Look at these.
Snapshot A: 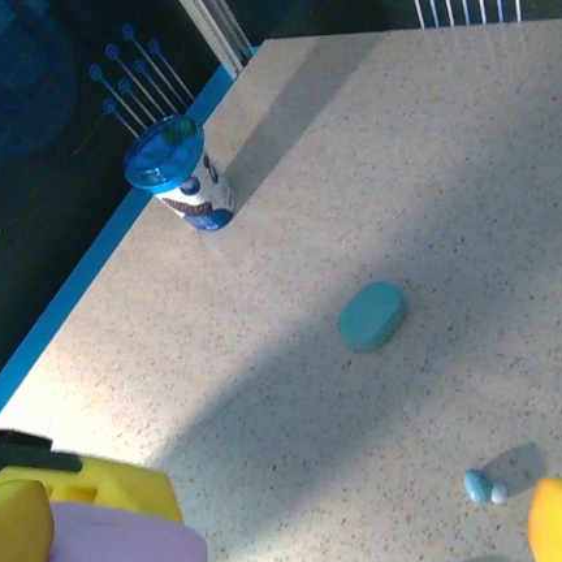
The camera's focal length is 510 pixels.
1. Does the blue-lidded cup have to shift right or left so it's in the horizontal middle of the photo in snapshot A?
Right.
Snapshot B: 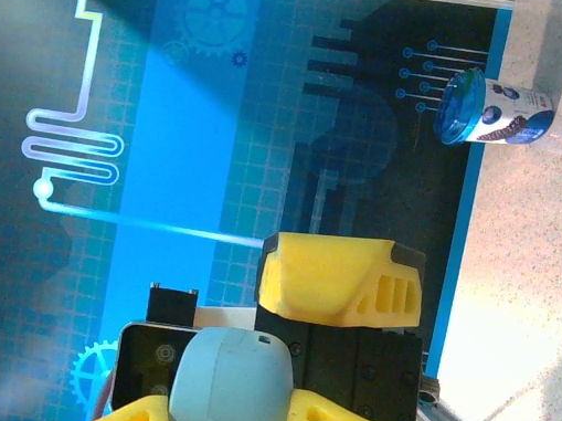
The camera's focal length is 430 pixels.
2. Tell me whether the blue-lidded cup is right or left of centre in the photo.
Right.
